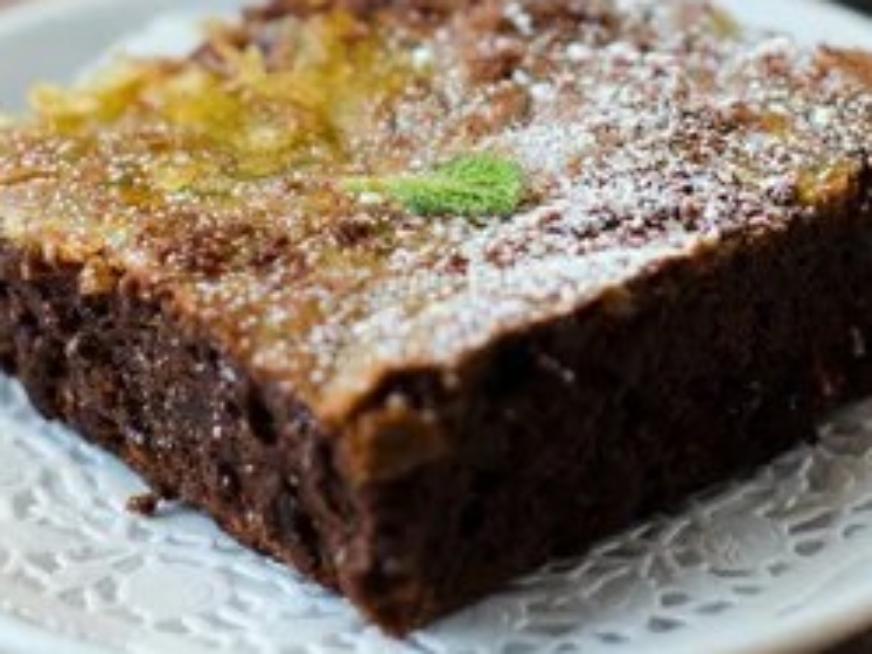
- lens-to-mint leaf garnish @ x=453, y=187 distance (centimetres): 47.3
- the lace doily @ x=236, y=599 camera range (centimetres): 45.6
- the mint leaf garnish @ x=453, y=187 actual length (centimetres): 1.9
